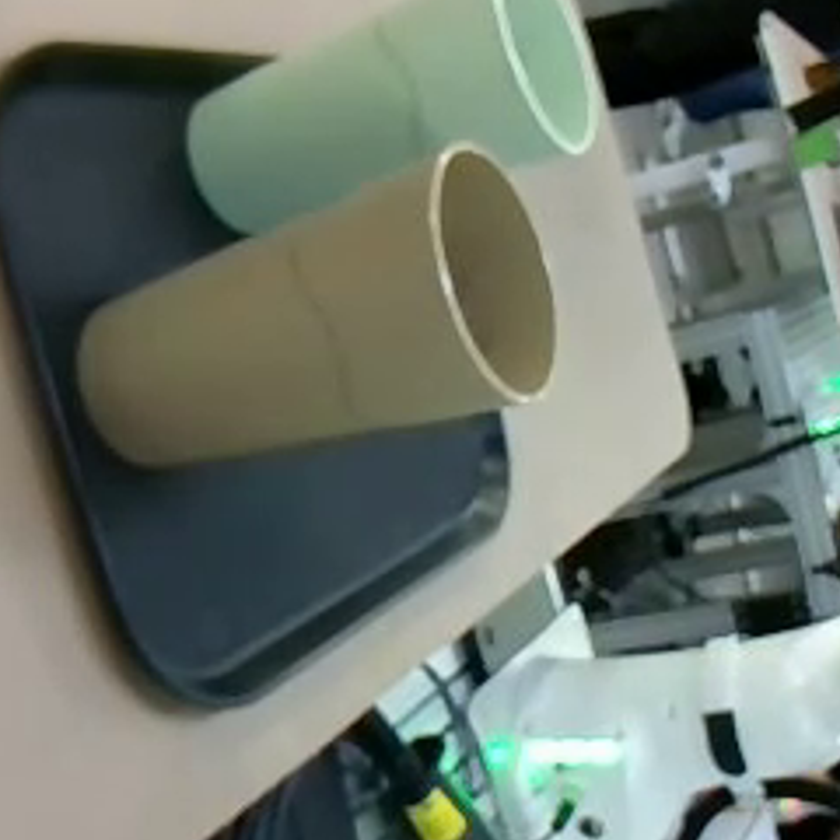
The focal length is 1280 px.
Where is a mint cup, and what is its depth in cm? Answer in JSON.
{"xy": [484, 64], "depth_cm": 44.8}
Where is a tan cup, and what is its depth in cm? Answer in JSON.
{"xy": [390, 309], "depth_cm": 37.6}
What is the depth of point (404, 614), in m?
0.614
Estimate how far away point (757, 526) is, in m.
2.759
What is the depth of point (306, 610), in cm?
54.8
